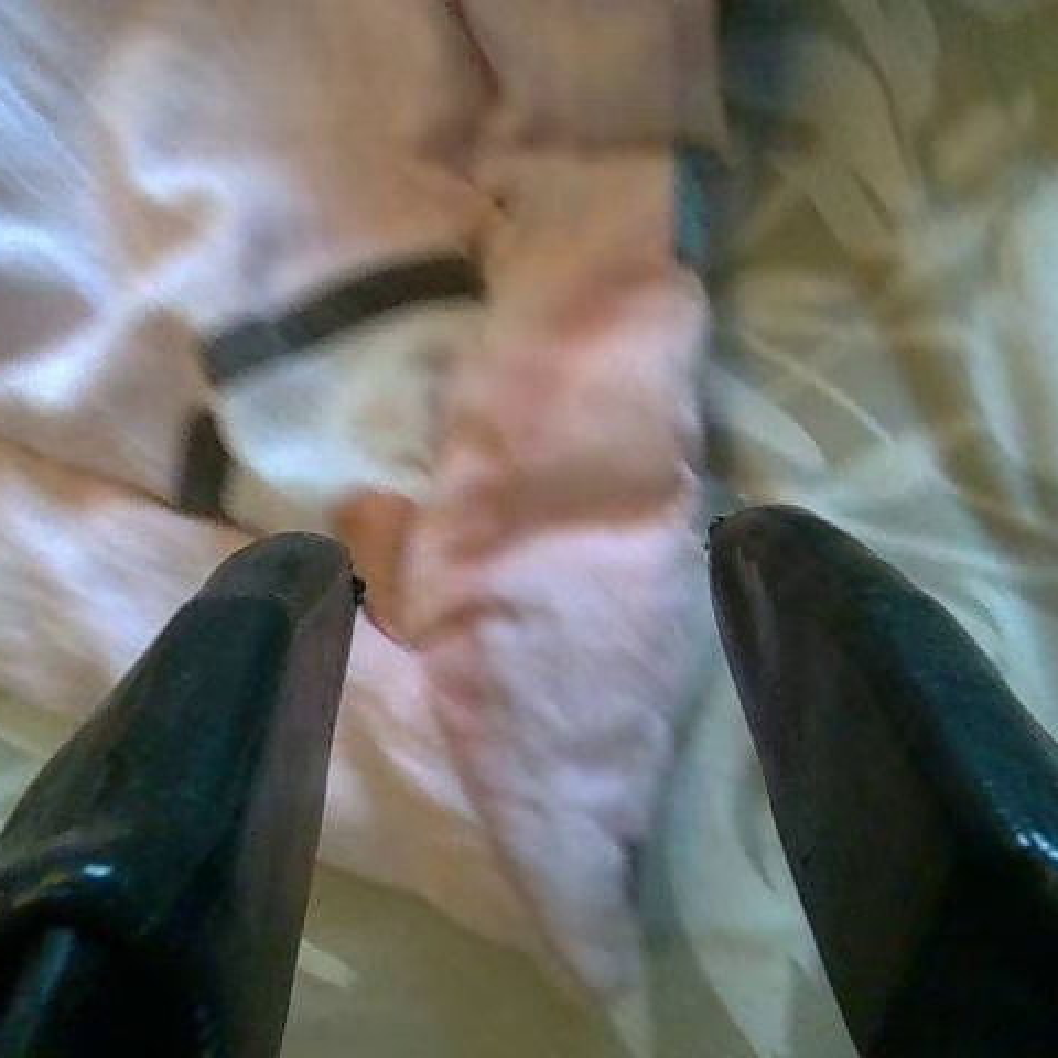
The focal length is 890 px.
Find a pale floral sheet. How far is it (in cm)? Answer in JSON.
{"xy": [977, 281], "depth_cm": 16.5}
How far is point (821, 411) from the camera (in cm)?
16.2
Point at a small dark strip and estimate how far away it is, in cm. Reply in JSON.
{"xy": [344, 307], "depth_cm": 16.2}
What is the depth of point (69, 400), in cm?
16.4
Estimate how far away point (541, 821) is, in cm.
12.9
